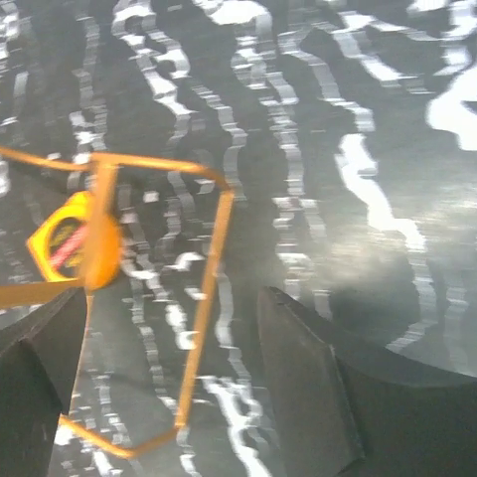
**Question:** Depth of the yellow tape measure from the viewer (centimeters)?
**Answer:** 28

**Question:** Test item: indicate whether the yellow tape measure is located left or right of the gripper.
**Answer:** left

